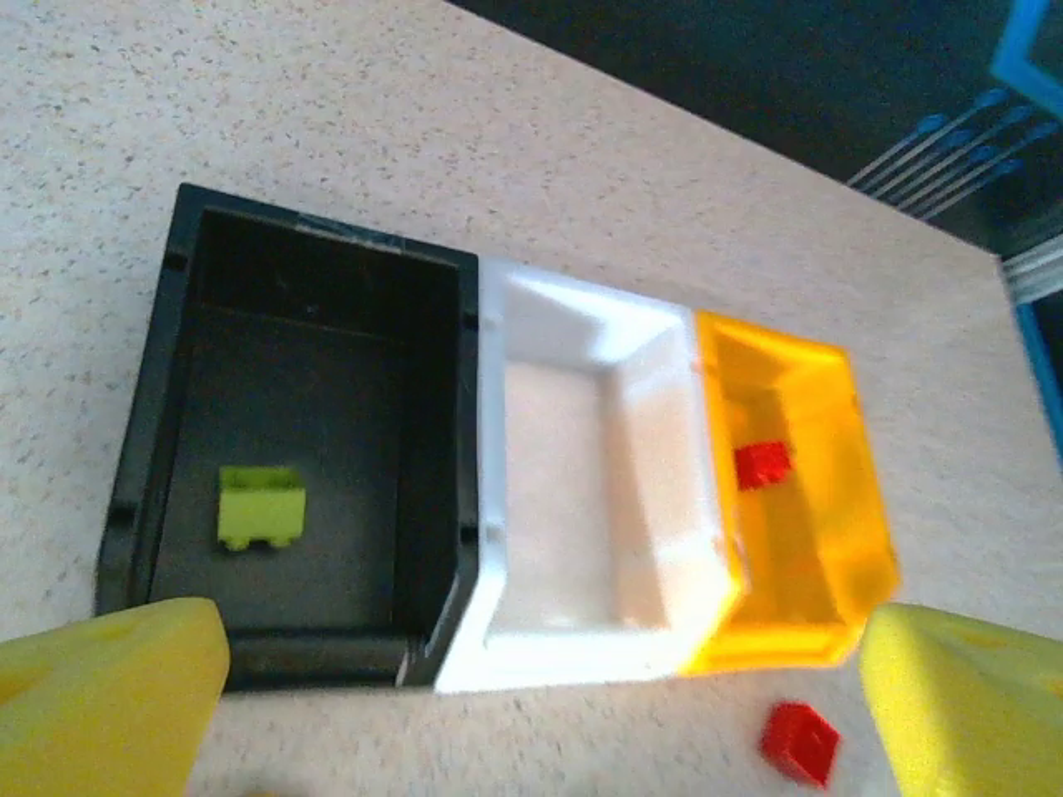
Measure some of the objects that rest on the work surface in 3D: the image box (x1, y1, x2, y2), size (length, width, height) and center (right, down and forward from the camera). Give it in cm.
- white bin: [437, 259, 734, 691], [17.8, 12.1, 7.9], [1.5, 4.1, 31.3] cm

